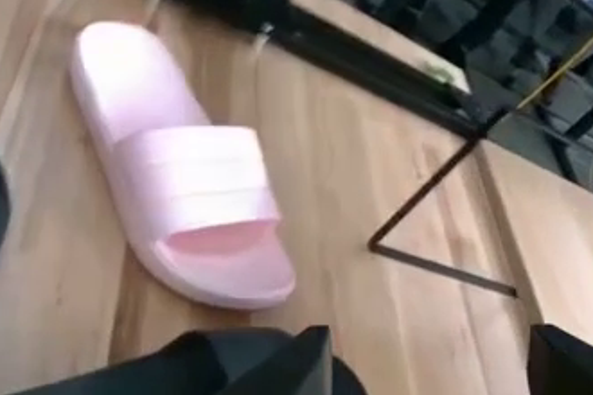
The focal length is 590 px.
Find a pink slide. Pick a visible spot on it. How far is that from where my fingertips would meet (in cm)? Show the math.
Where the fingertips would meet: pixel (441, 349), depth: about 10.9 cm
Pink slide: pixel (185, 173), depth: about 37.3 cm
Ahead = object depth - fingertip depth = 37.3 - 10.9 = 26.4 cm
Right of the fingertips: about -13.8 cm
Down from the fingertips: about -6.8 cm
Straight-line distance = sqrt(ahead^2 + right^2 + down^2) = sqrt(26.4^2 + (-13.8)^2 + (-6.8)^2) = 30.6 cm
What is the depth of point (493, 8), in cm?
301.1
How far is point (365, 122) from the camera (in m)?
0.649
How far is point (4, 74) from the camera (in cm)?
39.7
